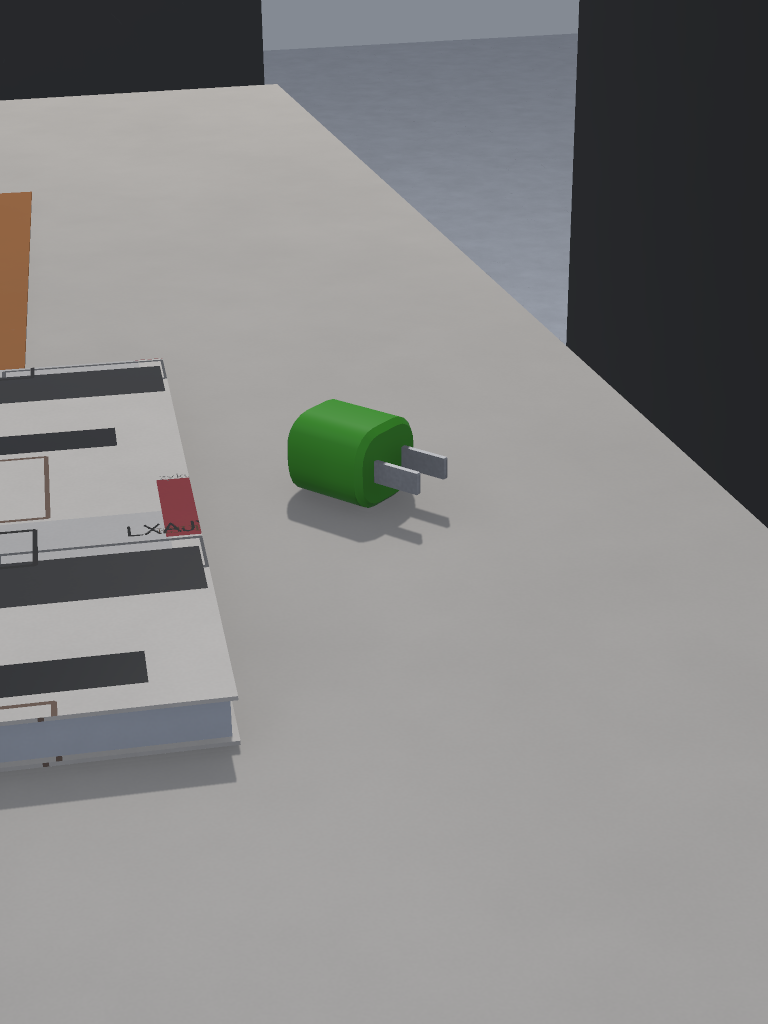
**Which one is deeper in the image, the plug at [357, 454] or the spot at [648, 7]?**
The spot at [648, 7]

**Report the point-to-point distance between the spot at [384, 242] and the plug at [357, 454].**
0.272 m

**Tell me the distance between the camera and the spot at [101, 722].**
0.348 m

